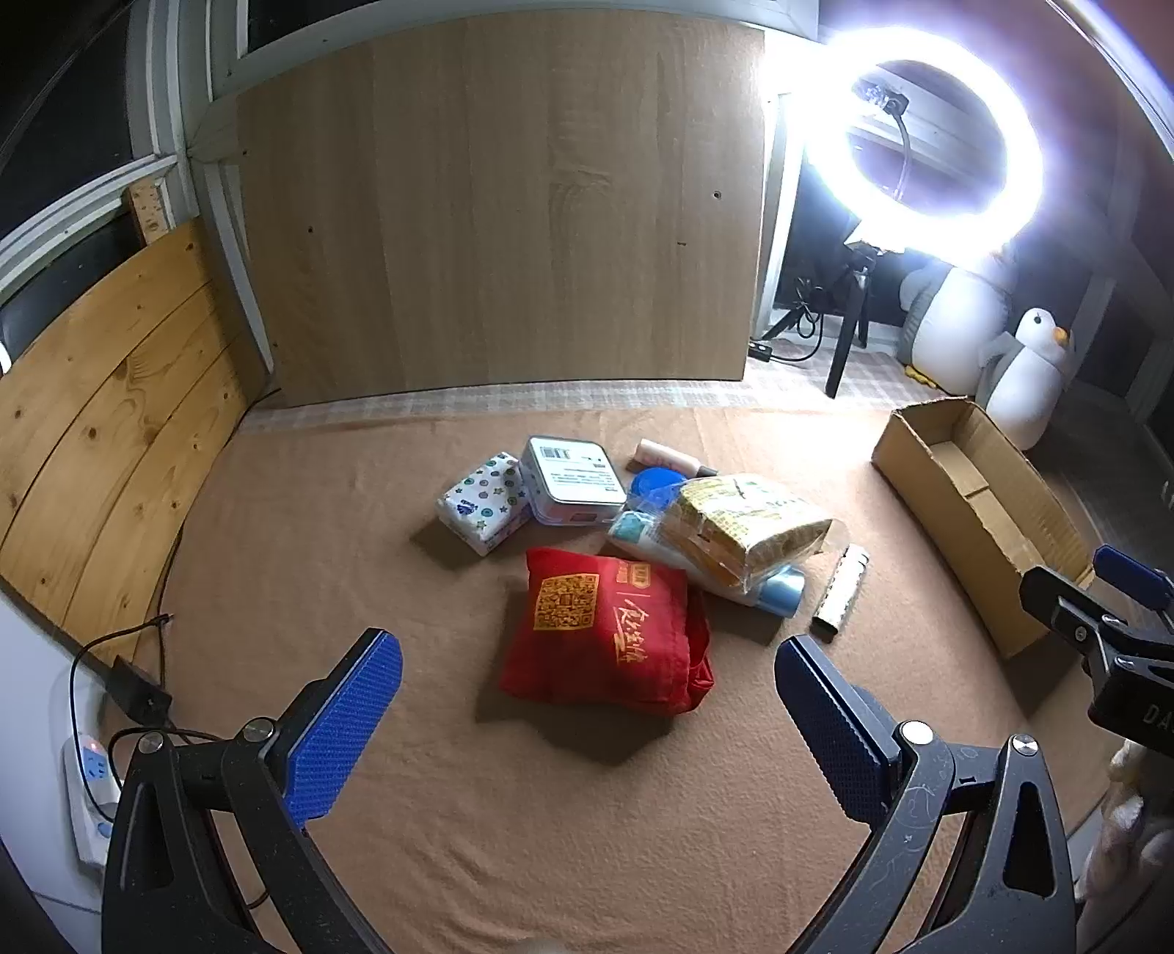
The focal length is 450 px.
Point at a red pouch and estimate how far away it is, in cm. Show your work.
Pixel: (606, 632)
Edges: (521, 621), (708, 649)
Size in pixels = √((708 - 521)² + (649 - 621)²) = 189 px
Real size ≈ 11.1 cm
Depth = focal length · real size / size in pixels = 450 · 11.1 / 189 = 26.4 cm
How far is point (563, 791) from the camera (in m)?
0.23
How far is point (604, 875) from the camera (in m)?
0.19
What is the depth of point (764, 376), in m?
0.49
